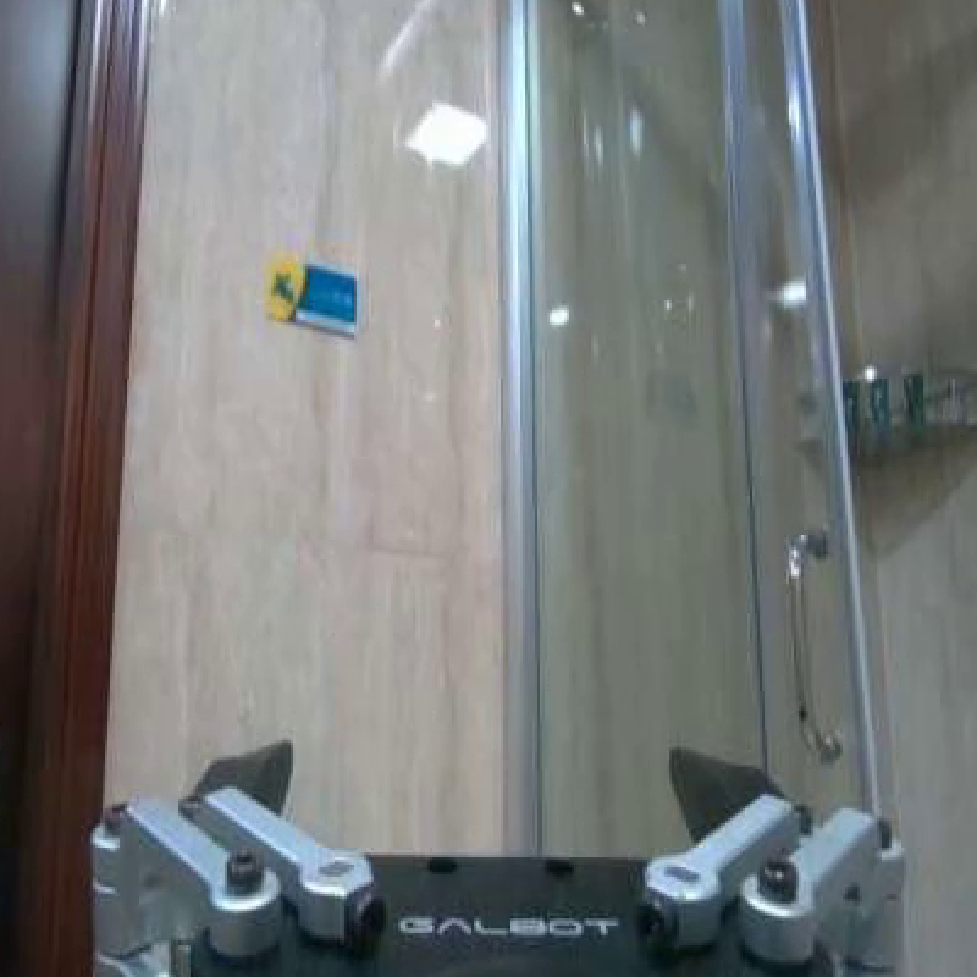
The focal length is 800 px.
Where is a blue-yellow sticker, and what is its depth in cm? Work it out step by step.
Location: (311, 294)
Opposite edges: (270, 286), (356, 304)
Apparent span = sqrt((356 - 270)^2 + (304 - 286)^2) = 88 px
True span ≈ 11.3 cm
Depth = focal length * true span / apparent span = 800 * 11.3 / 88 = 102.7 cm
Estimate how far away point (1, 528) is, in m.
0.892
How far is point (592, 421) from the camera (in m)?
1.068
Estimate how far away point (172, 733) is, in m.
0.861
